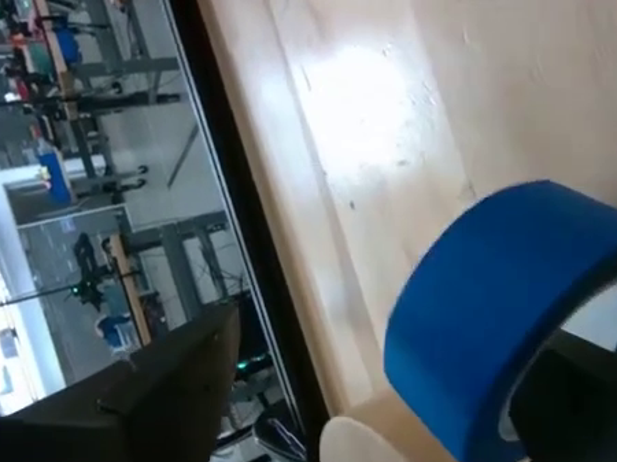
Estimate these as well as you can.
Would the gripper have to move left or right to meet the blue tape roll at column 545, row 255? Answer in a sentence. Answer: Horizontally, the blue tape roll at column 545, row 255 is offset from the gripper to the right.
